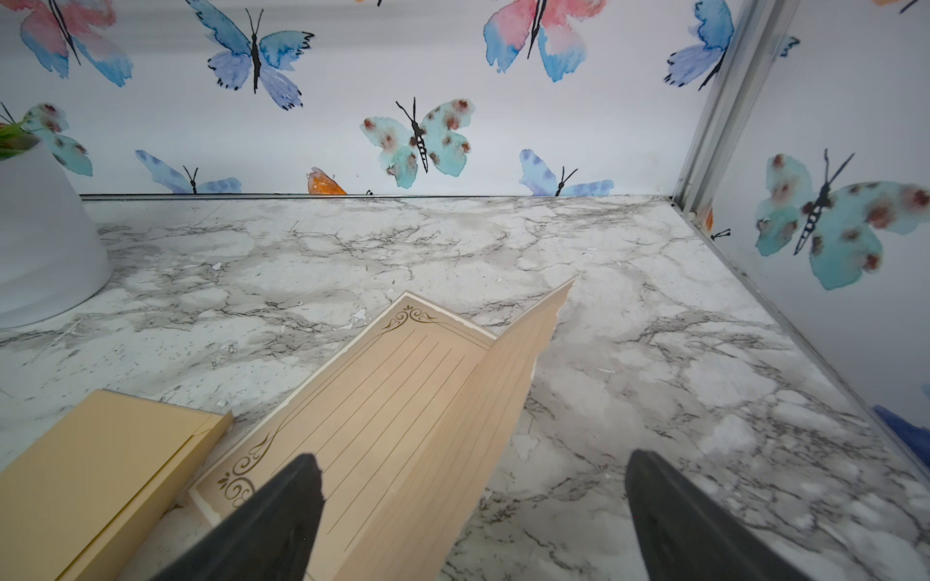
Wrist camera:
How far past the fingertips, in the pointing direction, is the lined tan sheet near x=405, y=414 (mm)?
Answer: Roughly 91 mm.
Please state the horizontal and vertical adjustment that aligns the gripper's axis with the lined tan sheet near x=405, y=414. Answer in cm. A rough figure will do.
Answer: Shift 4 cm left and 7 cm down.
